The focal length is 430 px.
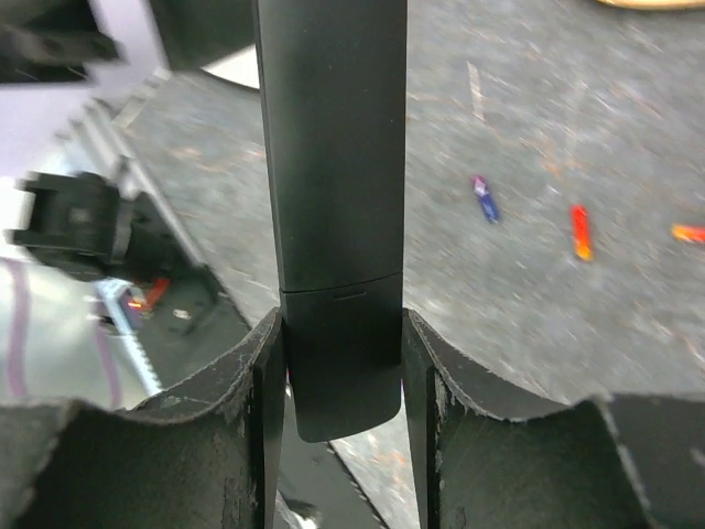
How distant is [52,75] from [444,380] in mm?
187

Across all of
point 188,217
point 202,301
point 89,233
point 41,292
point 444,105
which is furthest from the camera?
point 41,292

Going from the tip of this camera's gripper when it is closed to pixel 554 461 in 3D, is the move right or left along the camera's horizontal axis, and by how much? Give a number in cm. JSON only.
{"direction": "right", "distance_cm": 1.8}

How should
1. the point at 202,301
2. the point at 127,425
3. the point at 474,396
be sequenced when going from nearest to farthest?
the point at 127,425
the point at 474,396
the point at 202,301

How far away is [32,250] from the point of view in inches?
13.99

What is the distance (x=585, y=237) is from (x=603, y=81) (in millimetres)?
145

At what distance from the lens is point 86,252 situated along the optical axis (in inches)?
14.55

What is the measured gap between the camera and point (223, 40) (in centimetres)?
16.9

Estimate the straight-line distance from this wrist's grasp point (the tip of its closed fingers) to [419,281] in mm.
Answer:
236

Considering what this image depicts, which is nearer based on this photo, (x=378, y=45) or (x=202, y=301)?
(x=378, y=45)

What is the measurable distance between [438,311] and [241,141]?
0.303m

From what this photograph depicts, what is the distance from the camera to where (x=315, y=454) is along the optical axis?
1.204 feet

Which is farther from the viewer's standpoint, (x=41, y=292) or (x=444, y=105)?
(x=41, y=292)

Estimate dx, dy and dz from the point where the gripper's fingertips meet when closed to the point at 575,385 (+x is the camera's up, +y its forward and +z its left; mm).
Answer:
(-70, 164, -167)

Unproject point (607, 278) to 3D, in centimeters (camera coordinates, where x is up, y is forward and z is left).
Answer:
(-1.0, 32.4, -19.5)

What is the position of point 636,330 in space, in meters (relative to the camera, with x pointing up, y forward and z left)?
(-0.047, 0.308, -0.206)

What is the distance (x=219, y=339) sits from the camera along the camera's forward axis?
43.4 cm

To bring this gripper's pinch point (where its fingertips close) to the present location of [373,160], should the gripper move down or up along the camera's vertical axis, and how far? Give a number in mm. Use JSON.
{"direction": "up", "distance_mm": 47}

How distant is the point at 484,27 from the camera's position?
421mm

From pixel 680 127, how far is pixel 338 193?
1.146 feet

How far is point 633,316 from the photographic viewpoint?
1.020ft

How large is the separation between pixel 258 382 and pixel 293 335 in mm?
32

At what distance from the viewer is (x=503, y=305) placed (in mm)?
346

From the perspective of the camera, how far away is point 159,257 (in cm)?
46.2

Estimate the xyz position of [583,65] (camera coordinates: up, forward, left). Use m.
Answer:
(0.175, 0.374, -0.204)

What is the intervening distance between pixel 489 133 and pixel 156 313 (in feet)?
1.269

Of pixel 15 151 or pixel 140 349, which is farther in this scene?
pixel 15 151
